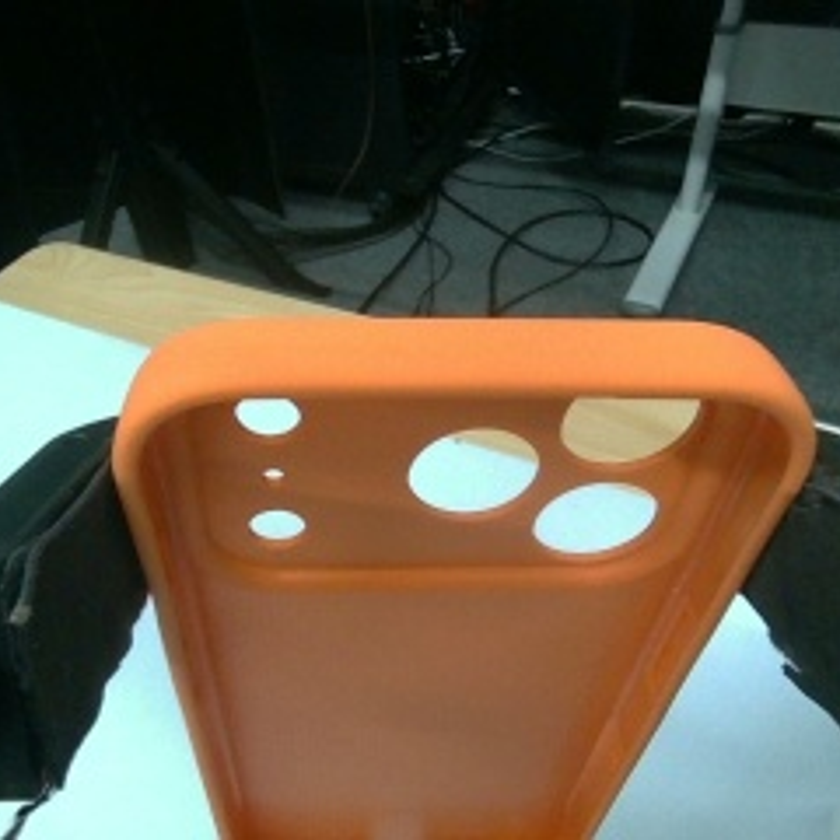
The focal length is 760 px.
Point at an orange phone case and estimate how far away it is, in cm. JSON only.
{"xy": [432, 666], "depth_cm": 10.7}
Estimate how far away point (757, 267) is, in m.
1.508
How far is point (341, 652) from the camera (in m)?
0.103
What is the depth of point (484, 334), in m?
0.074
